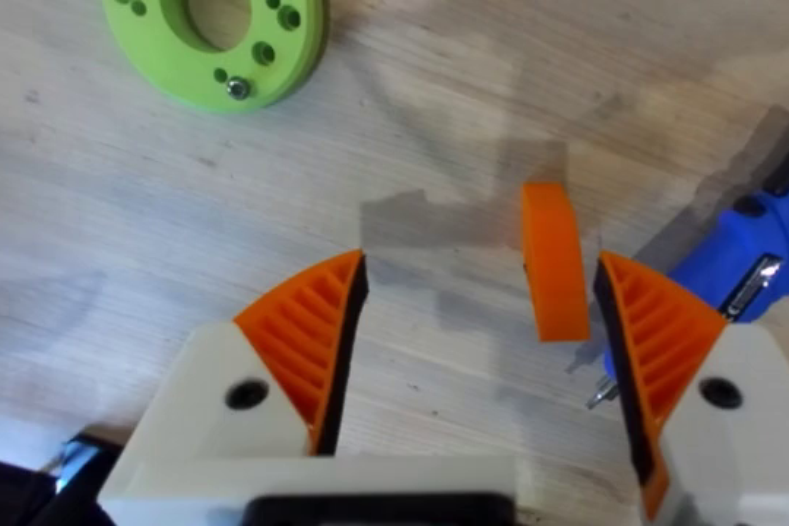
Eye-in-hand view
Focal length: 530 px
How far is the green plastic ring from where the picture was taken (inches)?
9.1

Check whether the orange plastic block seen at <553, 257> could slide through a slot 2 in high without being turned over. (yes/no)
no

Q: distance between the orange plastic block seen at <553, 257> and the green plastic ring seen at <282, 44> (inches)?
5.8

